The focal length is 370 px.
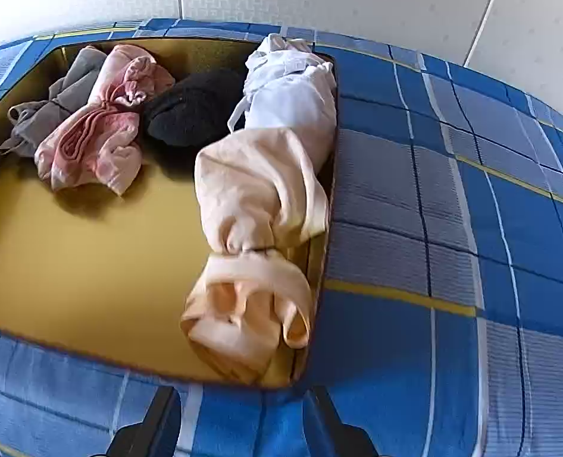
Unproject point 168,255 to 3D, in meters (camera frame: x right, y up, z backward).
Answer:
(-0.075, -0.017, -0.237)

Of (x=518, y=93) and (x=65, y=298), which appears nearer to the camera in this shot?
(x=65, y=298)

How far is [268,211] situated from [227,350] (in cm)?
8.1

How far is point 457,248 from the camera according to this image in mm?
264

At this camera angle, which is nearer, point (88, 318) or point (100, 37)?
point (88, 318)

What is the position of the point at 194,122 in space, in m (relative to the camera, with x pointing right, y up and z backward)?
(-0.065, 0.085, -0.273)

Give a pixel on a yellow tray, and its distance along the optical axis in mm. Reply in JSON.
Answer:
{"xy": [59, 264], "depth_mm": 225}

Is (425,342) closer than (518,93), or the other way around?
(425,342)

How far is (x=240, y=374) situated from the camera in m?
0.187

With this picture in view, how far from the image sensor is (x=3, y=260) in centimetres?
22.1

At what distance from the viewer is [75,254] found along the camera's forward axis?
0.231m

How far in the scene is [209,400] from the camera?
0.186 meters

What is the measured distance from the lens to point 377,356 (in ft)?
0.687

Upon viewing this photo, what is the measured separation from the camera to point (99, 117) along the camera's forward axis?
26.0cm

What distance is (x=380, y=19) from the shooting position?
0.454 metres

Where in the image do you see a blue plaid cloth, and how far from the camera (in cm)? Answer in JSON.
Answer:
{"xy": [516, 269], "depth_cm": 26.1}

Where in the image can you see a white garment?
(290,91)

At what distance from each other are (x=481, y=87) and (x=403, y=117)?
20.0 centimetres

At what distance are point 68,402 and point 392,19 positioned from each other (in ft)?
1.888

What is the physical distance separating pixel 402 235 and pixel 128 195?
0.208m

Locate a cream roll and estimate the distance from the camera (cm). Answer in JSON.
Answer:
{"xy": [260, 216], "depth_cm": 20.4}
